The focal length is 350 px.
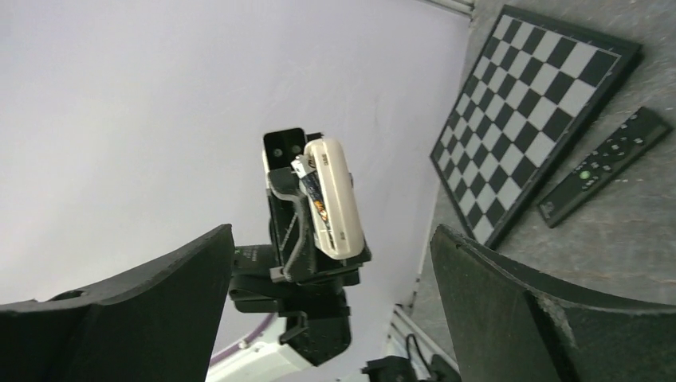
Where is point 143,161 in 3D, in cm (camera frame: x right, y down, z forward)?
(-39.2, -6.3, 69.6)

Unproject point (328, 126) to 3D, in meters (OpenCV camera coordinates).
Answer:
(-0.017, -0.146, 0.769)

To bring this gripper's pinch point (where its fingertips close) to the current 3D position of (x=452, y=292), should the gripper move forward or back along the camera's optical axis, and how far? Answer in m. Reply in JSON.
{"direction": "back", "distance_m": 0.028}

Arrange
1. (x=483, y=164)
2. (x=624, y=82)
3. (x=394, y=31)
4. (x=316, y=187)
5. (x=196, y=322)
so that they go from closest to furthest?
(x=196, y=322)
(x=316, y=187)
(x=624, y=82)
(x=483, y=164)
(x=394, y=31)

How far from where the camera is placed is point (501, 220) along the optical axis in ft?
1.57

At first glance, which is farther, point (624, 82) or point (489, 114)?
point (489, 114)

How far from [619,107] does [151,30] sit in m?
0.79

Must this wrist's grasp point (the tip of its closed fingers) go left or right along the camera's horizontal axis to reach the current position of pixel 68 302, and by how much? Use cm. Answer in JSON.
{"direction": "left", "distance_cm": 5.1}

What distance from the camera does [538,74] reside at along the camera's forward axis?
469 millimetres

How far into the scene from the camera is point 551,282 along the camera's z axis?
0.09 m

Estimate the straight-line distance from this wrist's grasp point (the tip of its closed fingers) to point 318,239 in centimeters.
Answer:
3.6

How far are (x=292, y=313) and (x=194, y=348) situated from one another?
0.27 meters

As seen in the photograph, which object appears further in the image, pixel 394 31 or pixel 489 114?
pixel 394 31

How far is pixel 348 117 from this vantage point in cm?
77.7

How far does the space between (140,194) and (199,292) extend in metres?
0.69

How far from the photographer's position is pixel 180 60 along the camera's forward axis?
2.313 feet

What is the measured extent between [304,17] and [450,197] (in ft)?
1.63

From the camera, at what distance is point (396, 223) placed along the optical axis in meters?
0.80

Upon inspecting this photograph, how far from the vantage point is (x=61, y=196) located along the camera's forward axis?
0.67 m

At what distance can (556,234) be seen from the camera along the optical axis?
1.348ft

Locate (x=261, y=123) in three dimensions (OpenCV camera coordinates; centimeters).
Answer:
(-16.0, -14.7, 74.1)

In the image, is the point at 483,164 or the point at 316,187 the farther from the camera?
the point at 483,164

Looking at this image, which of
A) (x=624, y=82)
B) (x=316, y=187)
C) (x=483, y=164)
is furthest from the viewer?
(x=483, y=164)

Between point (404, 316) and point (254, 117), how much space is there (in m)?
0.54

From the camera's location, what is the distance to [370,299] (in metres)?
0.80

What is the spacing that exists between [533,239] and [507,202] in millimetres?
60

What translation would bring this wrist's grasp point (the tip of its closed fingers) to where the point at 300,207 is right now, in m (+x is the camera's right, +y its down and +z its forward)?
(-0.019, -0.008, 0.054)
